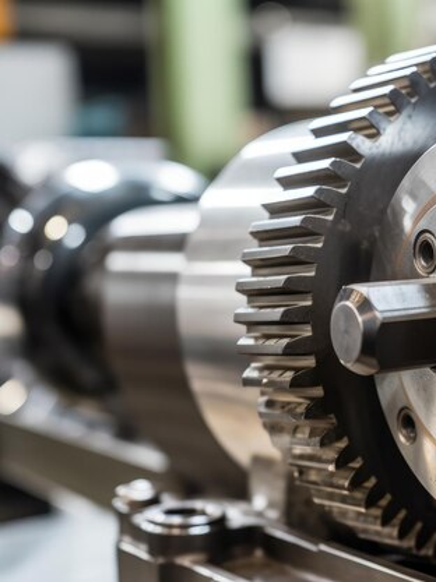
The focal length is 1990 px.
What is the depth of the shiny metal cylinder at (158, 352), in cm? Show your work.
Opposite edges: (141, 207), (191, 484)
Real span ≈ 13.8 cm
Span in pixels = √((191 − 141)² + (484 − 207)²) = 281 px
Distance from the camera = focal length × real span / span in pixels = 1990 × 13.8 / 281 = 97.7 cm
